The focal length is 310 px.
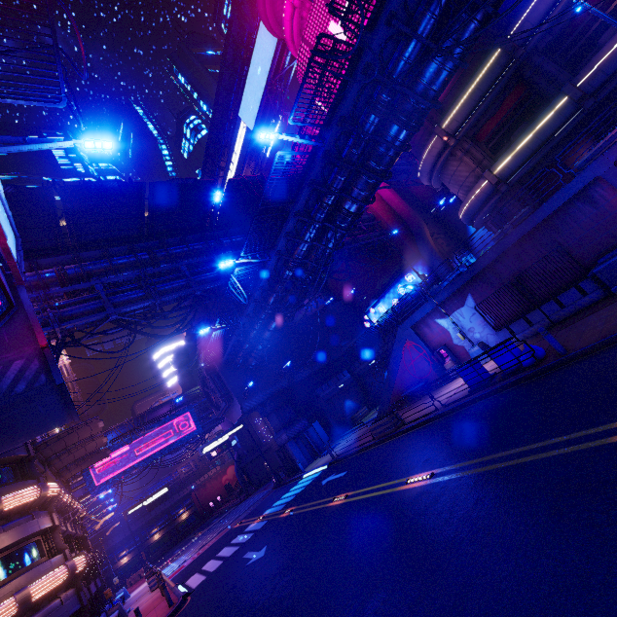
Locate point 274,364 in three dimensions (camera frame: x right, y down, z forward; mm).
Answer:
(-3523, 5888, 32718)

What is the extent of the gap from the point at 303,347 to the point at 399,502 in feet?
79.6

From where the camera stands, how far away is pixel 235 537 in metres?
21.3

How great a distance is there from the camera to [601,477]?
193 inches

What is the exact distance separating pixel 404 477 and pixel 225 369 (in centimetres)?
2269

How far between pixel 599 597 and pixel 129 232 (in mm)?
23456

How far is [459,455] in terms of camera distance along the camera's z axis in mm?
9131

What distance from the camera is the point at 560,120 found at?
16.8 metres

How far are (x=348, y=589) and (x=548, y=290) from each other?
1550 centimetres

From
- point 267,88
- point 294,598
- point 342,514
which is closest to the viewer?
point 294,598

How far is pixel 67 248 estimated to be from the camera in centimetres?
1824

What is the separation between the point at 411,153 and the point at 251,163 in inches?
1191

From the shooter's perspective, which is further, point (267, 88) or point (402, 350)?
point (267, 88)

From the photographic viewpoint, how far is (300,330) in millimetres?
37281

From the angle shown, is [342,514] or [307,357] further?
[307,357]

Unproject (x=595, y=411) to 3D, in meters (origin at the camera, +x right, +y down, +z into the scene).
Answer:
(6.11, 2.19, 6.63)

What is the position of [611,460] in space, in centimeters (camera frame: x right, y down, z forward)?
(494, 248, 507)

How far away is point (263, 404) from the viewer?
102ft

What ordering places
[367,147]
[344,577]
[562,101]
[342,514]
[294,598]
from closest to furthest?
[344,577], [294,598], [342,514], [367,147], [562,101]

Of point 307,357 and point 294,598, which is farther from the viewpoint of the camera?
point 307,357

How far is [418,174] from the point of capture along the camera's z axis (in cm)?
2472

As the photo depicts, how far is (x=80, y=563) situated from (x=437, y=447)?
21611mm

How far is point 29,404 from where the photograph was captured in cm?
779
